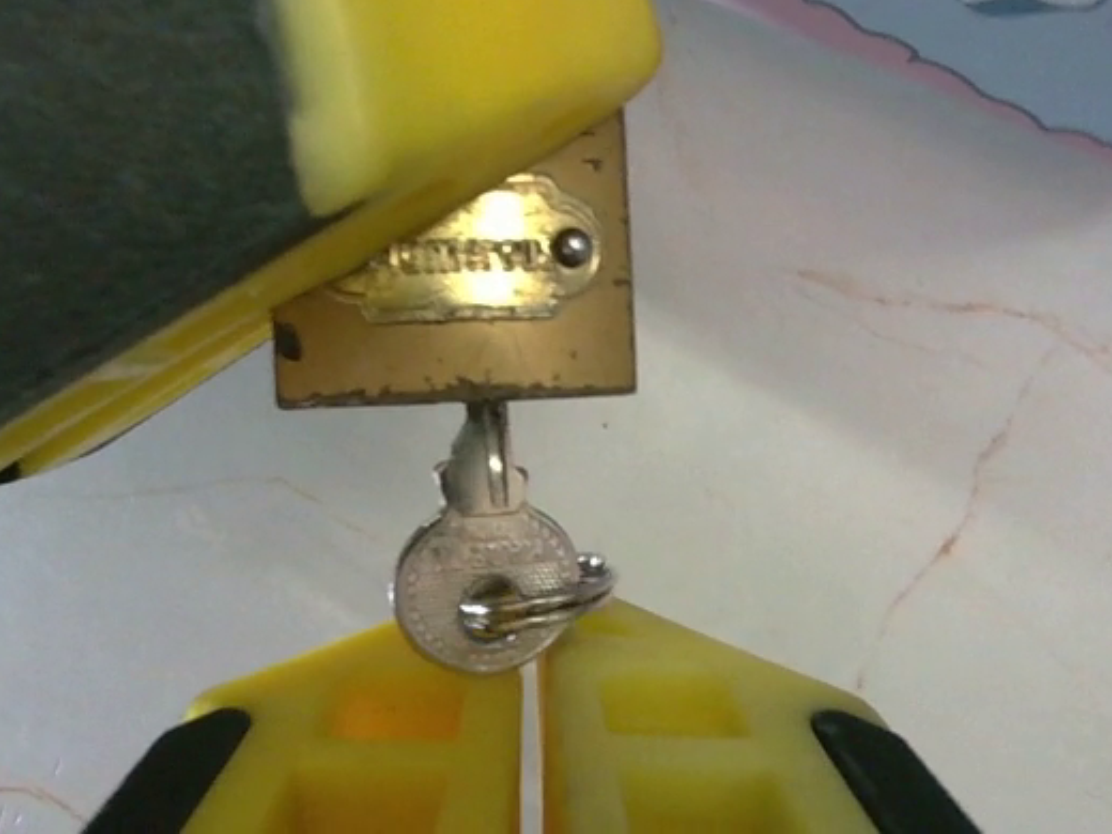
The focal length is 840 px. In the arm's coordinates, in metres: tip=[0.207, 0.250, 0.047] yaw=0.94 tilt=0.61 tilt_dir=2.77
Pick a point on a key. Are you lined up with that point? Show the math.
Key: at (484, 584)
Where the gripper would land, going straight down: (571, 567)
Gap right in the image ~ 0.000 m
Gap up in the image ~ 0.009 m, after correcting for the viewing angle (in raw pixels, the point is below the landing spot)
Image right, in the arm's axes = (cos(yaw), sin(yaw)) = (cos(0.94), sin(0.94)) = (0.590, 0.808)
Image up, in the arm's axes = (-sin(yaw), cos(yaw)) = (-0.808, 0.590)
Move = gap right * image right + gap up * image up = 0.000 * (0.590, 0.808) + 0.009 * (-0.808, 0.590) = (-0.007, 0.005) m
Target = tip + move = (0.207, 0.250) + (-0.007, 0.005) = (0.200, 0.255) m
Length of the move = sqrt((-0.007)**2 + 0.005**2) = 0.009 m
Lined up (within 0.02 m)? 0.009 < 0.02, so yes
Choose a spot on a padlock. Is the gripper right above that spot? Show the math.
Padlock: at (456, 319)
Where the gripper would land, going straight down: (571, 567)
Gap right in the image ~ -0.001 m
Gap up in the image ~ 0.030 m
Image right, in the arm's axes = (cos(yaw), sin(yaw)) = (cos(0.94), sin(0.94)) = (0.590, 0.808)
Image up, in the arm's axes = (-sin(yaw), cos(yaw)) = (-0.808, 0.590)
Move = gap right * image right + gap up * image up = -0.001 * (0.590, 0.808) + 0.030 * (-0.808, 0.590) = (-0.025, 0.017) m
Target = tip + move = (0.207, 0.250) + (-0.025, 0.017) = (0.182, 0.267) m
Length of the move = sqrt((-0.025)**2 + 0.017**2) = 0.030 m
Lined up (within 0.02 m)? 0.030 >= 0.02, so no
